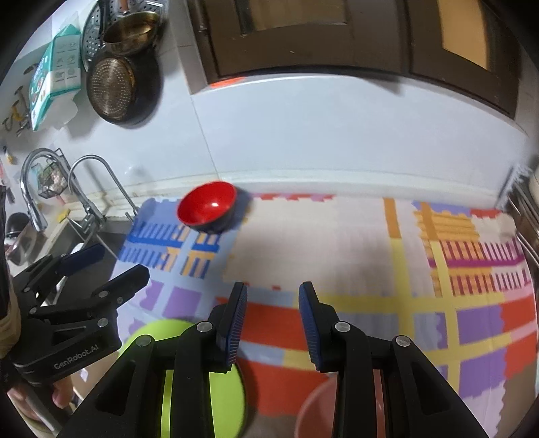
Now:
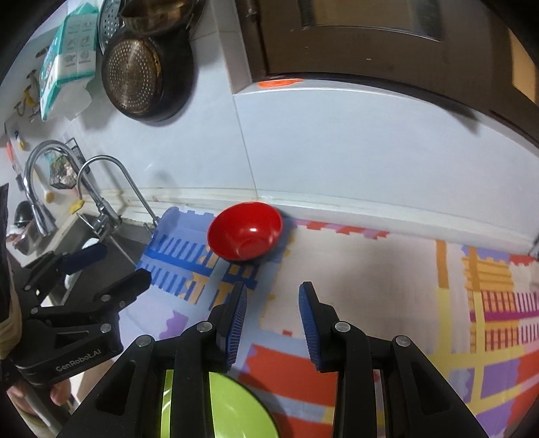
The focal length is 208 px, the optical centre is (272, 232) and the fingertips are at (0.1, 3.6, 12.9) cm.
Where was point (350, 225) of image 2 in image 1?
[299, 192]
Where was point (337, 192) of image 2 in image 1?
[283, 165]
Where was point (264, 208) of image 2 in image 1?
[223, 185]
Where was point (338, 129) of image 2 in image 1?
[275, 112]
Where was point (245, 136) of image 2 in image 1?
[204, 129]
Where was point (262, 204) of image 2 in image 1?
[221, 182]
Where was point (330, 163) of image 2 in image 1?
[272, 140]
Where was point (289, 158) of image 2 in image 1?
[240, 141]
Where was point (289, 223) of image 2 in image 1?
[245, 197]
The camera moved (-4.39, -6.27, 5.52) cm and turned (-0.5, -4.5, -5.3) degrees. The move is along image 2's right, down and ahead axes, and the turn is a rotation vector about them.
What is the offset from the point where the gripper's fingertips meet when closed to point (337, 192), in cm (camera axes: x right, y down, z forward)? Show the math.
Match in image 1: (283, 165)
Lens distortion: too large to triangulate
Depth by eye ~ 33.1 cm
Right of the camera ~ 10.8 cm
Down from the camera ~ -6.6 cm
From the fingertips = (right, down, depth) - fingertips = (10.8, -6.6, 33.1) - (0.1, 3.6, 12.9) = (10.7, -10.2, 20.2) cm
Is that point where the fingertips would close? no
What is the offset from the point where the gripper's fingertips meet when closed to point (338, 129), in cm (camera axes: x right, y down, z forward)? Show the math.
Match in image 1: (275, 112)
Lens distortion: too large to triangulate
Depth by eye ~ 25.0 cm
Right of the camera ~ 8.9 cm
Down from the camera ~ -14.0 cm
From the fingertips = (right, down, depth) - fingertips = (8.9, -14.0, 25.0) - (0.1, 3.6, 12.9) = (8.8, -17.6, 12.1) cm
Is that point where the fingertips would close? no
